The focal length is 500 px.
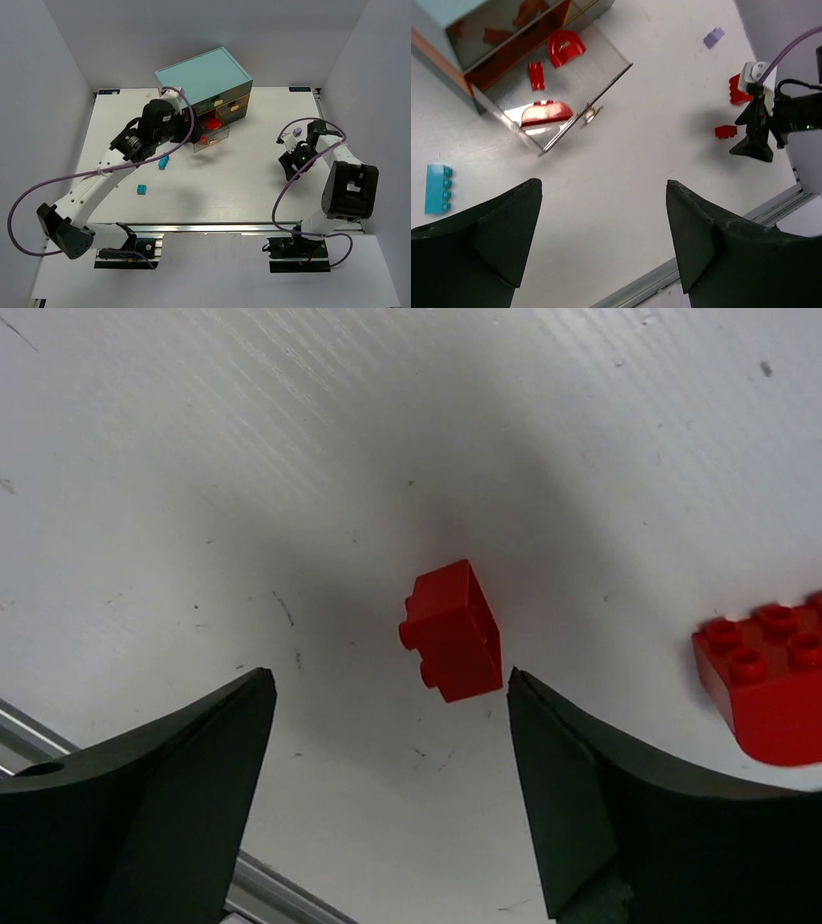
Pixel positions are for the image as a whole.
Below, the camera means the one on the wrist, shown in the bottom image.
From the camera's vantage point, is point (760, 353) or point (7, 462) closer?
point (760, 353)

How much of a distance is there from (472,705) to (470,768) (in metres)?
0.036

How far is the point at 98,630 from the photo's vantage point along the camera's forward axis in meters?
0.200

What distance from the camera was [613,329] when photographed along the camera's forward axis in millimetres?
128

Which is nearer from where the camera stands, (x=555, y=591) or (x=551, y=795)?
(x=551, y=795)

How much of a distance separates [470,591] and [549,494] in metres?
0.038

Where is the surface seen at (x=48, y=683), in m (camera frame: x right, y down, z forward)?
(-0.160, 0.026, 0.219)

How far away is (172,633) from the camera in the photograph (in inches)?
7.73

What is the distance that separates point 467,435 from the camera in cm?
14.6

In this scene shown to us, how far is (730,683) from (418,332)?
0.441ft

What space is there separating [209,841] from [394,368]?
126 millimetres

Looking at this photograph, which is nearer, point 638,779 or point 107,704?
point 638,779

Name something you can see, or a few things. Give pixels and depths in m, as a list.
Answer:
- bigger red lego (768, 673): 0.145 m
- small red lego (452, 629): 0.145 m

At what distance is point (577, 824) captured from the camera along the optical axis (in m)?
0.089

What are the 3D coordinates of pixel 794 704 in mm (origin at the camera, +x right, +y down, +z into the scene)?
(112, 24, 145)

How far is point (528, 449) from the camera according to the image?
0.478 feet

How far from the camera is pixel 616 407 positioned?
0.137 meters

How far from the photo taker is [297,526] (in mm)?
166
